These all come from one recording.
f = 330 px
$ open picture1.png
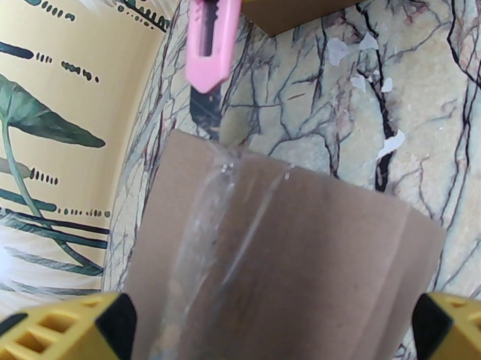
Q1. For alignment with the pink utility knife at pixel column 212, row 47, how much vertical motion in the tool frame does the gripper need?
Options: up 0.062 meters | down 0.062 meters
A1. up 0.062 meters

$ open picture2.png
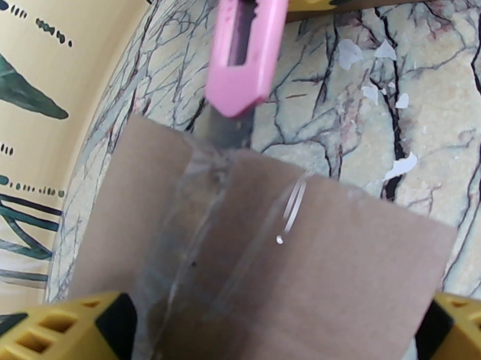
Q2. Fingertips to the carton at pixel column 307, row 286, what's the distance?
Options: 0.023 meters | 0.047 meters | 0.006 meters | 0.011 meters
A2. 0.023 meters

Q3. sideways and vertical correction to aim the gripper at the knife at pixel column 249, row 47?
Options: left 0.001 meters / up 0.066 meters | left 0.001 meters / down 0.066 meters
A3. left 0.001 meters / up 0.066 meters

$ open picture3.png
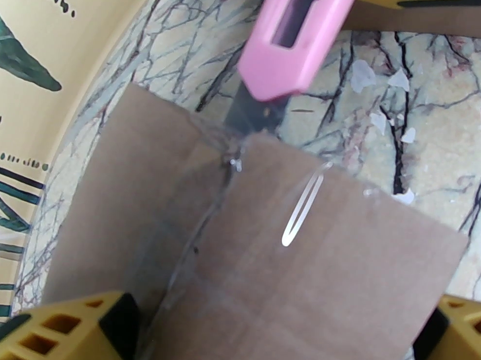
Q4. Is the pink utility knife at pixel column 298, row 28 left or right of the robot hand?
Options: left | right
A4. right

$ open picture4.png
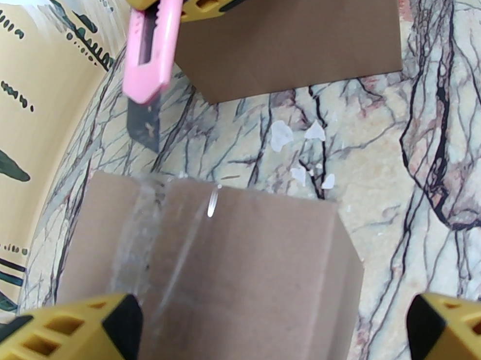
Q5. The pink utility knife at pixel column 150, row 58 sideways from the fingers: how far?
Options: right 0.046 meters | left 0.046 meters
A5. left 0.046 meters

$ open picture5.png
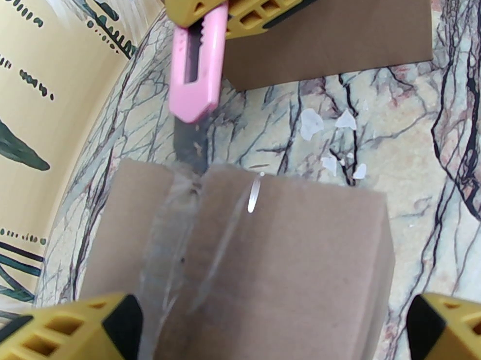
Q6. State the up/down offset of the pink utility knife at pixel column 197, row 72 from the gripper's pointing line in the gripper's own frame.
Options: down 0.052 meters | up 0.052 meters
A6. up 0.052 meters

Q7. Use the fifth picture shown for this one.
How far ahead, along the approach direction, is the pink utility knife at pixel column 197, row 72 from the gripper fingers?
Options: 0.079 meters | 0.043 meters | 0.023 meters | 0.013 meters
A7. 0.079 meters

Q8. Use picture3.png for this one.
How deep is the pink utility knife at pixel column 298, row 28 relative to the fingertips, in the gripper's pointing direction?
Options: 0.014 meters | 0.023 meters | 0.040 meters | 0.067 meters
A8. 0.040 meters

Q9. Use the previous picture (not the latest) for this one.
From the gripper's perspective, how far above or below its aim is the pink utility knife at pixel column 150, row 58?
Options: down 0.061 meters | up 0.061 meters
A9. up 0.061 meters

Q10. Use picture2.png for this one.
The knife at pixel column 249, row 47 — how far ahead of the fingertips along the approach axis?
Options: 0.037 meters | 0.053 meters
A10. 0.053 meters

